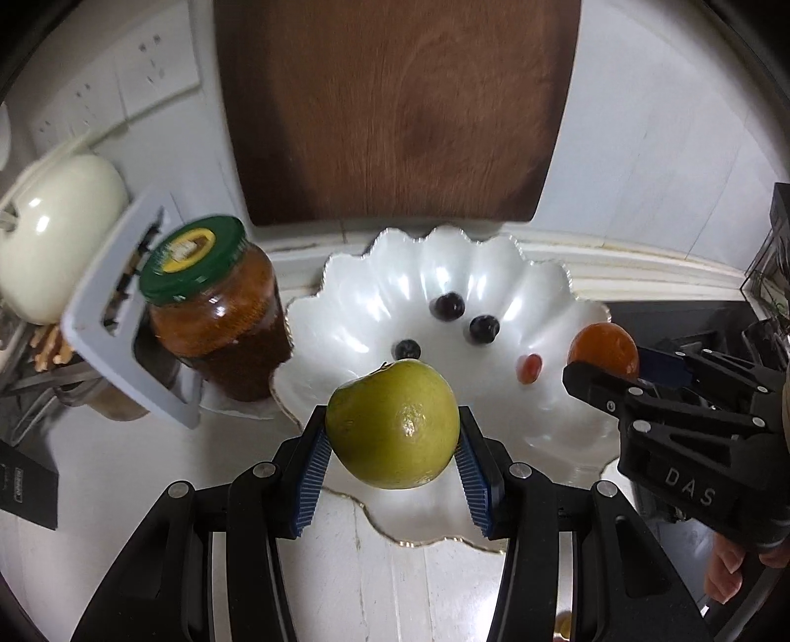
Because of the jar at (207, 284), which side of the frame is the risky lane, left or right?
Left
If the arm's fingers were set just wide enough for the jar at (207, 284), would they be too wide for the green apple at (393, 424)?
Yes
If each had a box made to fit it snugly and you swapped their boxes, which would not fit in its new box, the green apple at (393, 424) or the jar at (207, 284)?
The jar
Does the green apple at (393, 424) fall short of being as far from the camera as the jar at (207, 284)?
Yes
